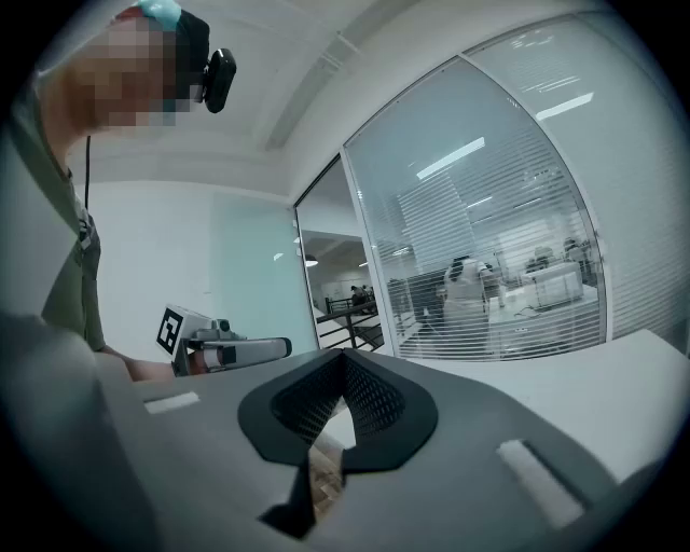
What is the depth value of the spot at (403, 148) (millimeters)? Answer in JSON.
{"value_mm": 784}
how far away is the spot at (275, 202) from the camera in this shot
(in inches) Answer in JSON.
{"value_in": 66.5}
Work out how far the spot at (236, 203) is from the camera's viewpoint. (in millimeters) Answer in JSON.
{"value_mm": 1435}
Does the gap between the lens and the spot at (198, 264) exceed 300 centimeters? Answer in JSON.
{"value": false}
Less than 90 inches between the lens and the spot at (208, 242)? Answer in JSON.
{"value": true}
